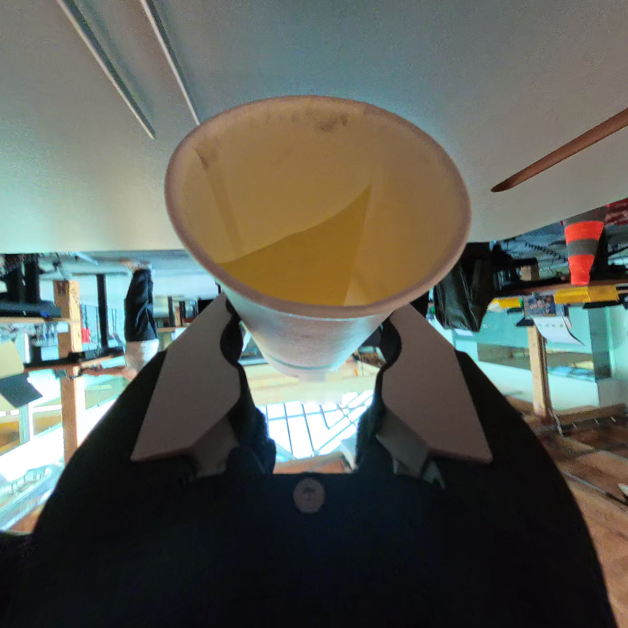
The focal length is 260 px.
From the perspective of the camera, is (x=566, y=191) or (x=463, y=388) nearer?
(x=463, y=388)

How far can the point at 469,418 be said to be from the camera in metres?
0.068

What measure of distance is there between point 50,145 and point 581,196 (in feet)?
1.383

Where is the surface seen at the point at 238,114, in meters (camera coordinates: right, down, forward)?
(-0.026, -0.069, 0.091)

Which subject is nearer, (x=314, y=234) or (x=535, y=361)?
(x=314, y=234)

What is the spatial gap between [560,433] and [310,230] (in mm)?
6012

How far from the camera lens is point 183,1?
0.266 feet

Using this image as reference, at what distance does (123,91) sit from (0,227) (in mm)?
223

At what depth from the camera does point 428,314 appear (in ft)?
11.068

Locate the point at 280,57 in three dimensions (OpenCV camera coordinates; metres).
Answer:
(-0.013, -0.098, 0.100)

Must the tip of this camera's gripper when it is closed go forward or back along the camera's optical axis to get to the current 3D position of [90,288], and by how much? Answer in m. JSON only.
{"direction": "forward", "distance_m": 3.337}

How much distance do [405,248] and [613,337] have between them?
6.974 meters

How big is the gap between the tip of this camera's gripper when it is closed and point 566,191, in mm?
276

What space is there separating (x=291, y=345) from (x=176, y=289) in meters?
5.141

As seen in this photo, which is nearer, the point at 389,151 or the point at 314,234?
the point at 389,151

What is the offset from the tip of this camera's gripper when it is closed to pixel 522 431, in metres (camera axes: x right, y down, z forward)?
(0.052, 0.044, -0.088)

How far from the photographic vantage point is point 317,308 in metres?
0.064

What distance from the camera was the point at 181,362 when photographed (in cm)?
8.5

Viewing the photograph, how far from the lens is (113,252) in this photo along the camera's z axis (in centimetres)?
249.2

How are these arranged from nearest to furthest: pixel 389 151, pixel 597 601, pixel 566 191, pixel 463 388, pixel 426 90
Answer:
pixel 597 601 → pixel 463 388 → pixel 389 151 → pixel 426 90 → pixel 566 191

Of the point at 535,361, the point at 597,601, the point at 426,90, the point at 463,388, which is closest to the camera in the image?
the point at 597,601

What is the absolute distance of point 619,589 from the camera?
2372 millimetres

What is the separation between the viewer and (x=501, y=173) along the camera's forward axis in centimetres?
20.2

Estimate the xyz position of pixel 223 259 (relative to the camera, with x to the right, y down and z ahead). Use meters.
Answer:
(-0.037, -0.022, 0.107)

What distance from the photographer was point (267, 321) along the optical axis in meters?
0.078

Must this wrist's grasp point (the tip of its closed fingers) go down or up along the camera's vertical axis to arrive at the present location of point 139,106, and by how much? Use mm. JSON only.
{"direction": "up", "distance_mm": 77}

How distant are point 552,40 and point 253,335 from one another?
0.544 ft
